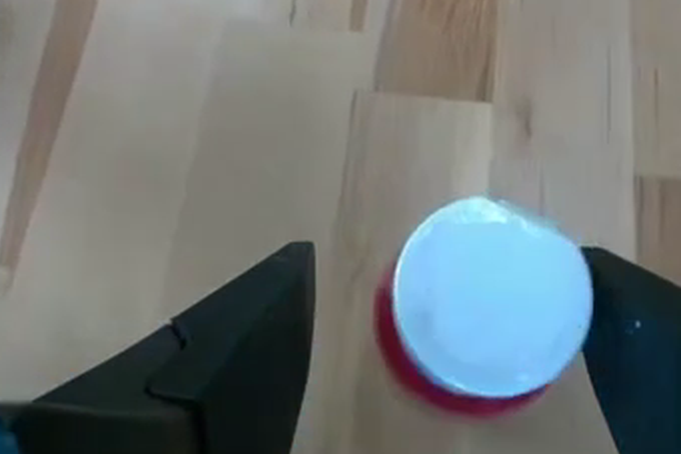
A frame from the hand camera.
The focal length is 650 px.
How far does the red bottle at (484, 307) sit from the gripper fingertips (m)? Leave out the unit. -> 0.022
